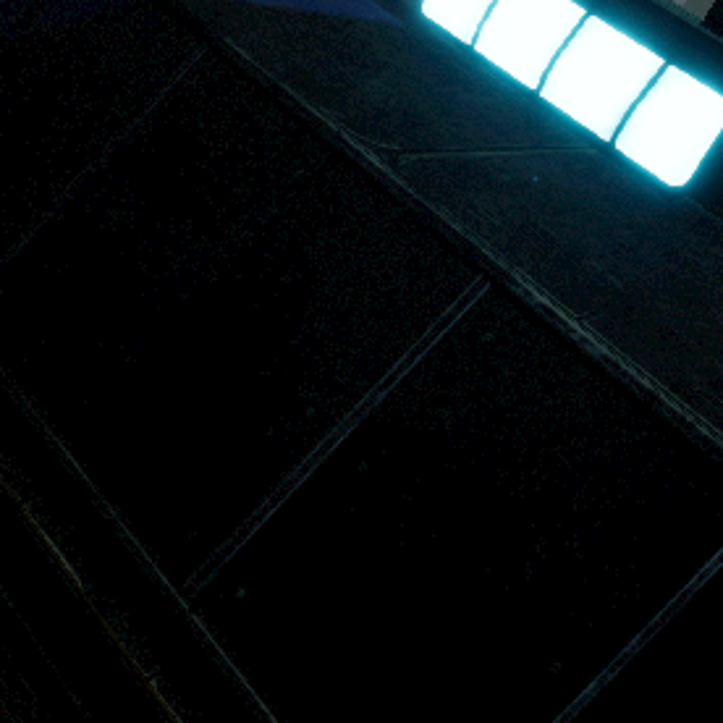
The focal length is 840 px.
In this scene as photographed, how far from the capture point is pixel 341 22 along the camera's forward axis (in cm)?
256

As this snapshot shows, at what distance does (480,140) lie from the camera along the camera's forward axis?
220 centimetres

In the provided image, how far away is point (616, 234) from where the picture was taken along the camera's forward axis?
2037 mm

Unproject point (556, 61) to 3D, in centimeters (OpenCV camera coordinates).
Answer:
(58, -88, 251)

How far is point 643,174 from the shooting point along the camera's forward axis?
245cm

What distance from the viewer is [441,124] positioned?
218 cm

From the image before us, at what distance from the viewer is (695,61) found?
2290 millimetres

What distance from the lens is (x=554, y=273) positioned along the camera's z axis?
171 centimetres

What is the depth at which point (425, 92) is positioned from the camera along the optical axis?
2.33m

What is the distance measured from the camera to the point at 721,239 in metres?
2.33

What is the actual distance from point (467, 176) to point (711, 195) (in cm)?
82

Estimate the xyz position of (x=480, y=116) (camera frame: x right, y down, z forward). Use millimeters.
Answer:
(338, -671, 2361)

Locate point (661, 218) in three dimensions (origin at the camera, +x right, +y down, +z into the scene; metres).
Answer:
(0.82, -0.38, 2.27)
